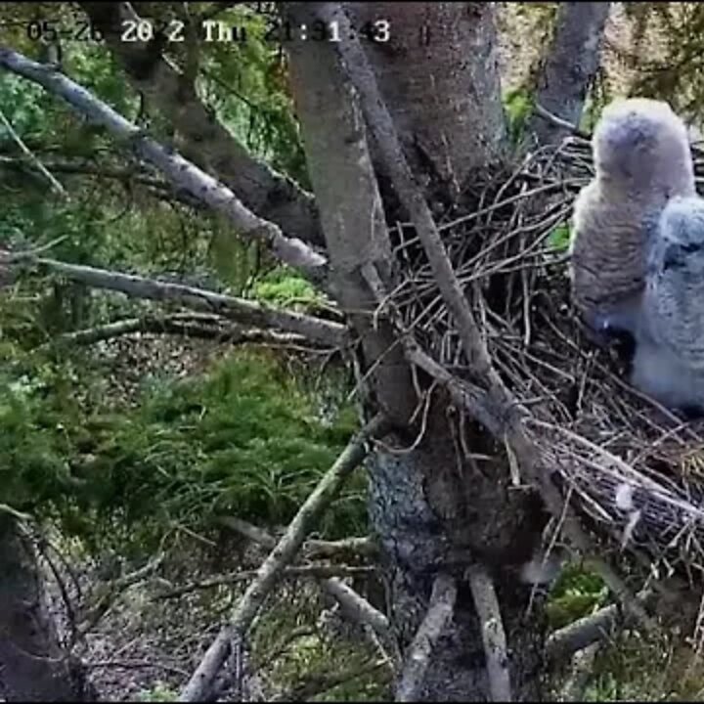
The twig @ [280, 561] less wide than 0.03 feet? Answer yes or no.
no

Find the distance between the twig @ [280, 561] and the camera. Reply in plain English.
Approximately 9.1 feet.

